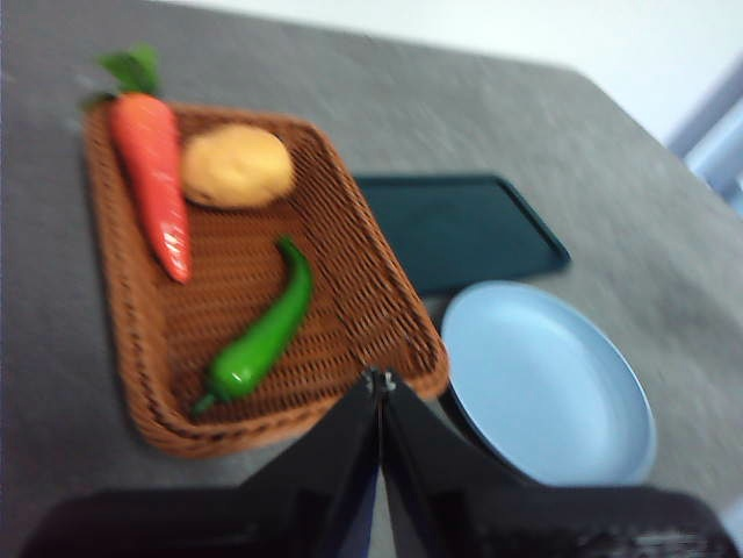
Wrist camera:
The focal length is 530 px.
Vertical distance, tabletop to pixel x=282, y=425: 6.3 cm
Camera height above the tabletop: 31.7 cm
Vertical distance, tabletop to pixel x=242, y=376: 4.1 cm
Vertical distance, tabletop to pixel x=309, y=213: 2.0 cm
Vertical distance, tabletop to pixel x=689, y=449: 0.0 cm
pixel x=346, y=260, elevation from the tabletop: 3.2 cm
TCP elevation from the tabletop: 21.0 cm
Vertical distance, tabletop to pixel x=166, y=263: 2.3 cm
